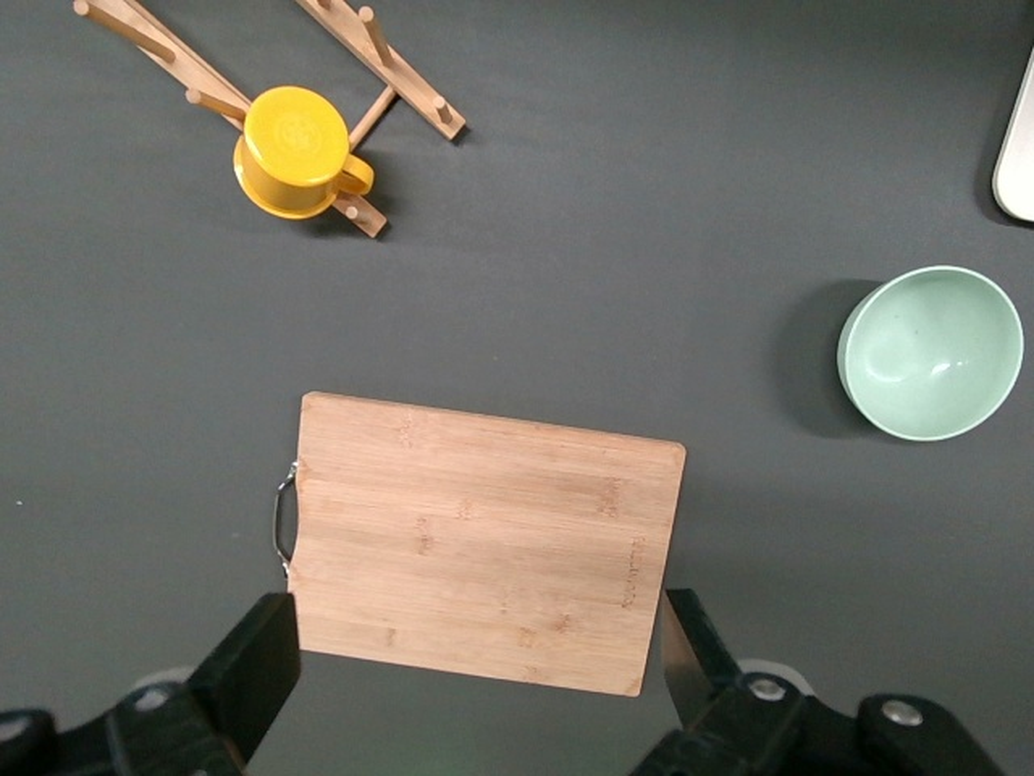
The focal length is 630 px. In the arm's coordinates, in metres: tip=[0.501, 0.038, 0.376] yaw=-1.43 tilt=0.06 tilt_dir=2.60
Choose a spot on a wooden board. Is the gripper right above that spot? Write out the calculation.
Wooden board: pixel (479, 545)
Going straight down, the gripper lands at: (526, 408)
Error right in the picture ≈ -0.043 m
Error up in the picture ≈ -0.121 m
Picture right, in the arm's axes = (cos(yaw), sin(yaw)) = (cos(-1.43), sin(-1.43)) = (0.140, -0.990)
Picture up, in the arm's axes = (-sin(yaw), cos(yaw)) = (0.990, 0.140)
Move = error right · picture right + error up · picture up = -0.043 · (0.140, -0.990) + (-0.121) · (0.990, 0.140) = (-0.126, 0.026) m
Goal = tip + move = (0.501, 0.038) + (-0.126, 0.026) = (0.375, 0.064) m
Distance to move = √((-0.126)² + 0.026²) = 0.129 m
Lined up (within 0.02 m)? 0.129 ≥ 0.02, so no
